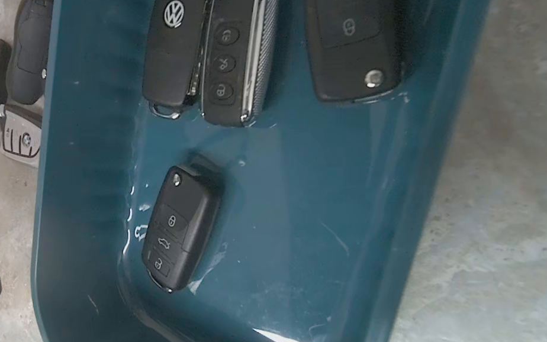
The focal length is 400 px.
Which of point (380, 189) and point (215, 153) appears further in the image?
point (215, 153)

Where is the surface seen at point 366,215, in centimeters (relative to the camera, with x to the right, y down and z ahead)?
(3.6, 1.8, 19.4)

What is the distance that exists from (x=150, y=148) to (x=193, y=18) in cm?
7.6

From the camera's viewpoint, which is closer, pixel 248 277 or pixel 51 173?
pixel 51 173

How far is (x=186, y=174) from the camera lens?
0.683 feet

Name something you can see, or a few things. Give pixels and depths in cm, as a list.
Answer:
- storage box [62, 217]: 19.2 cm
- black flip key [173, 47]: 20.3 cm

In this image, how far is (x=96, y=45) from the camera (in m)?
0.19

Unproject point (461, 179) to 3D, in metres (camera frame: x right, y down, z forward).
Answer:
(0.067, 0.003, 0.185)

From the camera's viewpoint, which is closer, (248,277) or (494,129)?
(494,129)

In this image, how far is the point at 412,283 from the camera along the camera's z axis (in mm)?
193

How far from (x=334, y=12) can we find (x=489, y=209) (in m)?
0.09

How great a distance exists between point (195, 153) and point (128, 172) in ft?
0.14

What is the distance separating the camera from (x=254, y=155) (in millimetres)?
211

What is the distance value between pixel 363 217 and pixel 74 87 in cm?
14.8

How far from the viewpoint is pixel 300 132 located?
0.659ft

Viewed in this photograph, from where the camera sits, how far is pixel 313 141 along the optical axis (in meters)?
0.20

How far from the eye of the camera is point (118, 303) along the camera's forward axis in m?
0.23

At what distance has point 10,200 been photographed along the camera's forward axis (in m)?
0.31
